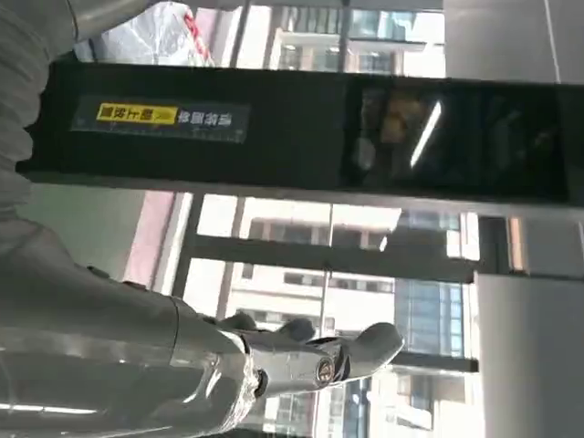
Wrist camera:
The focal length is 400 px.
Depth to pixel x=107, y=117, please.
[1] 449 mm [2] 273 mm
1
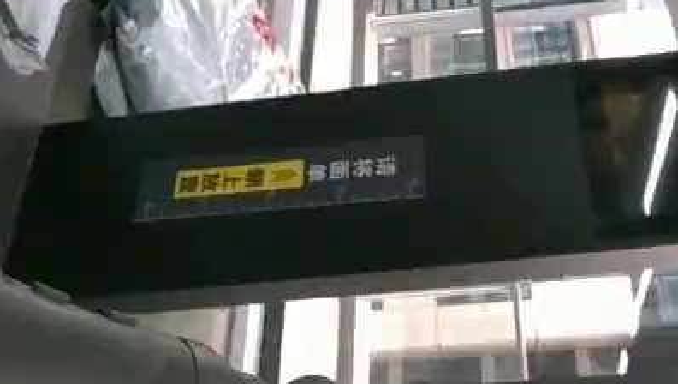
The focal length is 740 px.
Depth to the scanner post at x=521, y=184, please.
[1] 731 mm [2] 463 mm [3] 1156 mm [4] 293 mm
2
